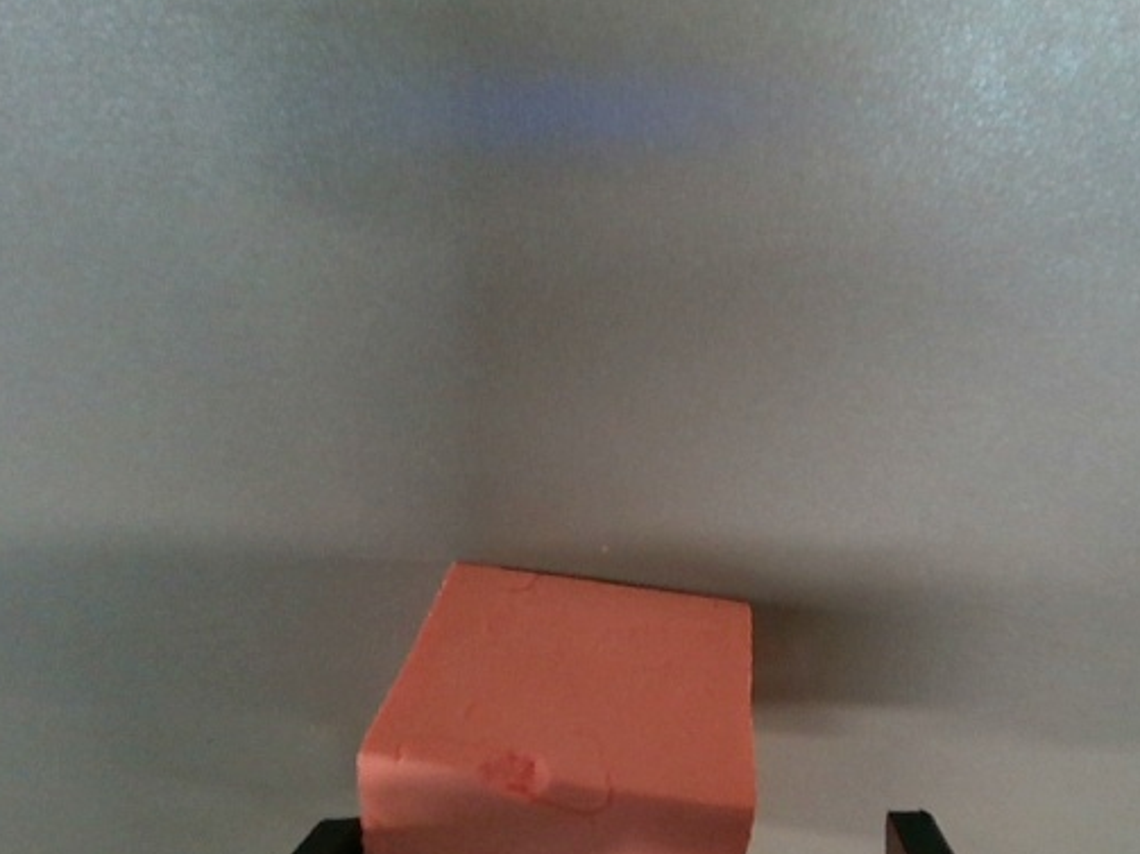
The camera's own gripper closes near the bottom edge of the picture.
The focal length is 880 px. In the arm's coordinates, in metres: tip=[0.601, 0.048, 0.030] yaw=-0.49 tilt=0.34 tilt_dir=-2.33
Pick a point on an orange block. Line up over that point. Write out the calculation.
Orange block: at (563, 809)
Spot straight below the gripper: (630, 830)
Offset right in the picture ≈ -0.006 m
Offset up in the picture ≈ 0.025 m
Picture right, in the arm's axes = (cos(yaw), sin(yaw)) = (cos(-0.49), sin(-0.49)) = (0.882, -0.471)
Picture up, in the arm's axes = (-sin(yaw), cos(yaw)) = (0.471, 0.882)
Move = offset right × picture right + offset up × picture up = -0.006 × (0.882, -0.471) + 0.025 × (0.471, 0.882) = (0.006, 0.025) m
New position = tip + move = (0.601, 0.048) + (0.006, 0.025) = (0.607, 0.073) m
Length of the move = √(0.006² + 0.025²) = 0.026 m
Lined up before the move (within 0.02 m)? 0.026 ≥ 0.02, so no
